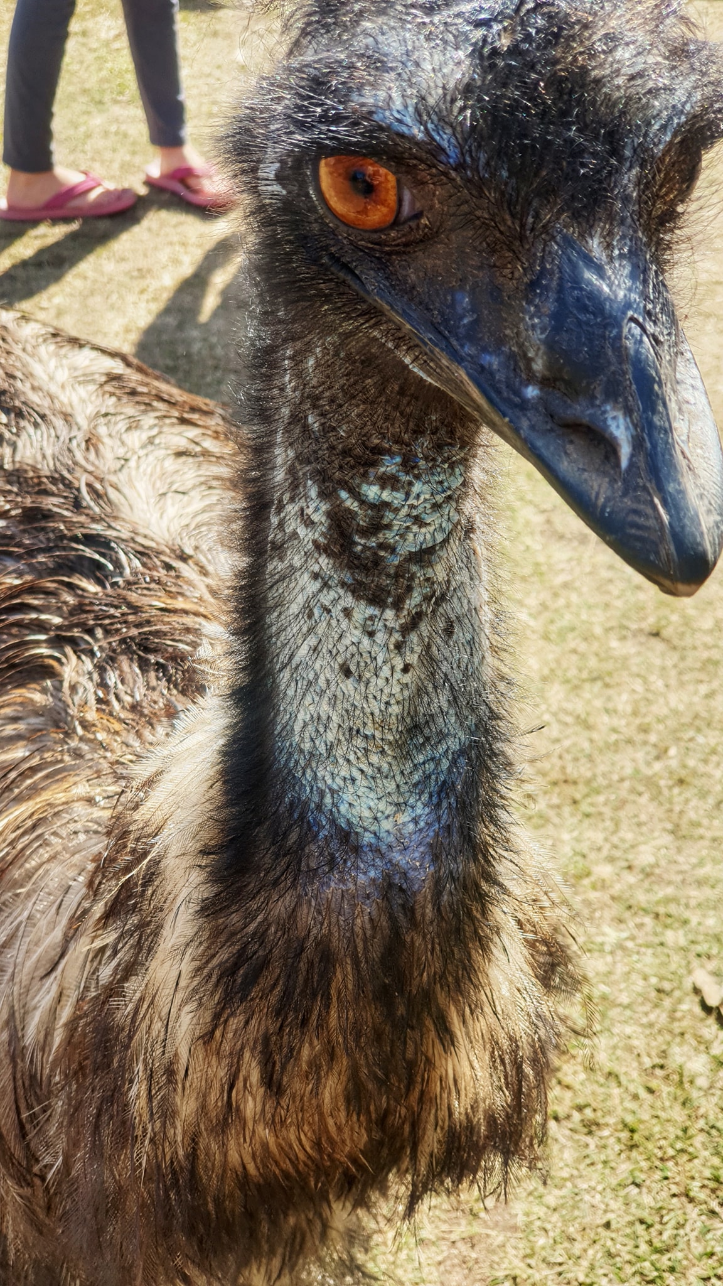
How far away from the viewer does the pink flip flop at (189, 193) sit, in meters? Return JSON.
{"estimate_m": 3.753}
